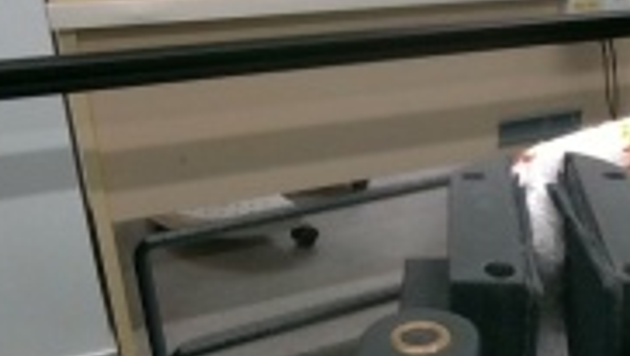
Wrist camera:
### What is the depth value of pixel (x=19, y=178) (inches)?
Approx. 51in

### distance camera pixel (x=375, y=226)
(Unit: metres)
Approx. 2.01m

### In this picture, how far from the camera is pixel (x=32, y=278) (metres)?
Approx. 1.38m

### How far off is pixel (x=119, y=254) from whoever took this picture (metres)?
Approx. 1.44m

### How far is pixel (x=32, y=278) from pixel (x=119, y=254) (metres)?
Approx. 0.14m

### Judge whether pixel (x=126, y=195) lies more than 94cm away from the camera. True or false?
True

